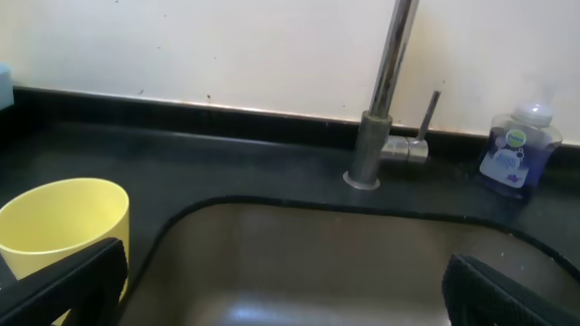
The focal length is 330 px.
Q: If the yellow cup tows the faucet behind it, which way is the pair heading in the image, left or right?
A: Left.
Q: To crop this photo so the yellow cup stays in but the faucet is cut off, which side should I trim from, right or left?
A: Right.
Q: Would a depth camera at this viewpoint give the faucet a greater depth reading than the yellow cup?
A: Yes.
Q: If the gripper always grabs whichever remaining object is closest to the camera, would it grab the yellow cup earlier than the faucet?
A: Yes.
